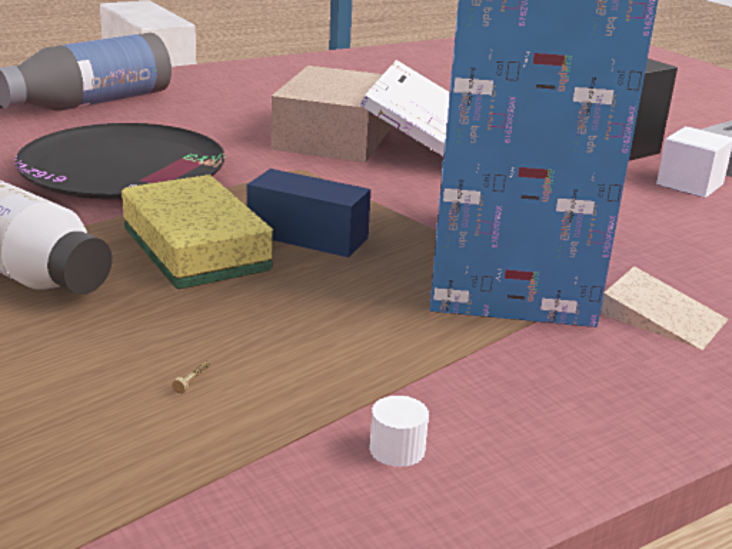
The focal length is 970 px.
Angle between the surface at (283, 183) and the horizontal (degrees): 1
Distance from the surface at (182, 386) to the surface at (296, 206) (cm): 16.6
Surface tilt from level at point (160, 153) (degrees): 0
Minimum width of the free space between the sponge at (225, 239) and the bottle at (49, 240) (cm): 3.1
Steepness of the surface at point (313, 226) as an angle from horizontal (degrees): 90
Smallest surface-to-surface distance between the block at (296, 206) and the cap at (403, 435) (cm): 16.8
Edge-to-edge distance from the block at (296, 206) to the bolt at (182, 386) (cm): 14.0
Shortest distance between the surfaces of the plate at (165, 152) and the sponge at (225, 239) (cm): 2.7
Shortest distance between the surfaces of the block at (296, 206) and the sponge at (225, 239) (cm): 0.6
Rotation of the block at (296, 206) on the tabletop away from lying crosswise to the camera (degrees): 22
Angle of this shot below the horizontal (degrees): 27
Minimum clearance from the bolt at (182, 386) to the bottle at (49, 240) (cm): 8.6
